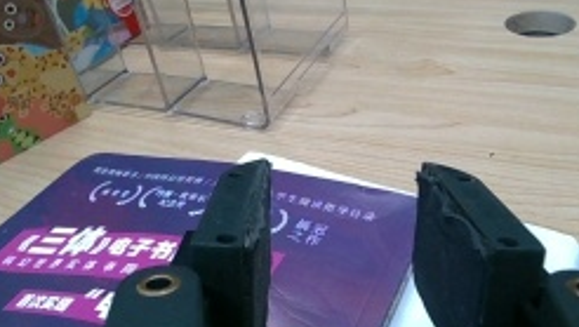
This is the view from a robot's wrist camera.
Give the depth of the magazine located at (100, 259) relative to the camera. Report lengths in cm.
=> 19.3 centimetres
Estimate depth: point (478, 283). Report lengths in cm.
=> 7.6 centimetres
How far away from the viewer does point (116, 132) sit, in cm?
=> 35.7 centimetres
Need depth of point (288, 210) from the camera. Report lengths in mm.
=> 194 millimetres
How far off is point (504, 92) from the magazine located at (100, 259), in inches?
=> 10.1 inches
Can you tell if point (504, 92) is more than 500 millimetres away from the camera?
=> No
